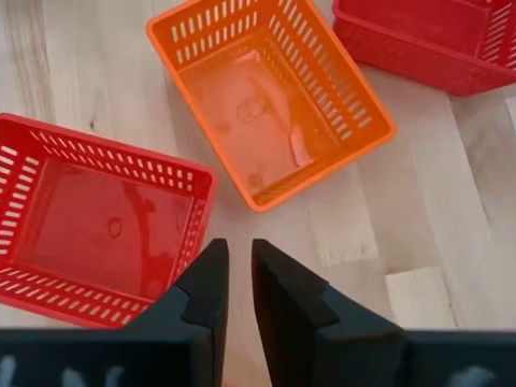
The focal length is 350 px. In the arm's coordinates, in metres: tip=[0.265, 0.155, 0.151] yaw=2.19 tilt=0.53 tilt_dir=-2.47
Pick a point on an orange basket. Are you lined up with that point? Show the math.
Orange basket: at (292, 117)
Spot straight below the gripper: (230, 252)
Offset right in the image ≈ 0.053 m
Offset up in the image ≈ 0.110 m
Image right, in the arm's axes = (cos(yaw), sin(yaw)) = (cos(2.19), sin(2.19)) = (-0.580, 0.814)
Image up, in the arm's axes = (-sin(yaw), cos(yaw)) = (-0.814, -0.580)
Move = offset right · image right + offset up · image up = 0.053 · (-0.580, 0.814) + 0.110 · (-0.814, -0.580) = (-0.120, -0.021) m
Target = tip + move = (0.265, 0.155) + (-0.120, -0.021) = (0.145, 0.134) m
Distance to move = √((-0.120)² + (-0.021)²) = 0.122 m
Lined up (within 0.02 m)? 0.122 ≥ 0.02, so no
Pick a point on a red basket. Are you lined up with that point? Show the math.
Red basket: at (73, 242)
Spot straight below the gripper: (230, 252)
Offset right in the image ≈ -0.120 m
Offset up in the image ≈ 0.008 m
Image right, in the arm's axes = (cos(yaw), sin(yaw)) = (cos(2.19), sin(2.19)) = (-0.580, 0.814)
Image up, in the arm's axes = (-sin(yaw), cos(yaw)) = (-0.814, -0.580)
Move = offset right · image right + offset up · image up = -0.120 · (-0.580, 0.814) + 0.008 · (-0.814, -0.580) = (0.063, -0.102) m
Target = tip + move = (0.265, 0.155) + (0.063, -0.102) = (0.328, 0.053) m
Distance to move = √(0.063² + (-0.102)²) = 0.120 m
Lined up (within 0.02 m)? 0.120 ≥ 0.02, so no
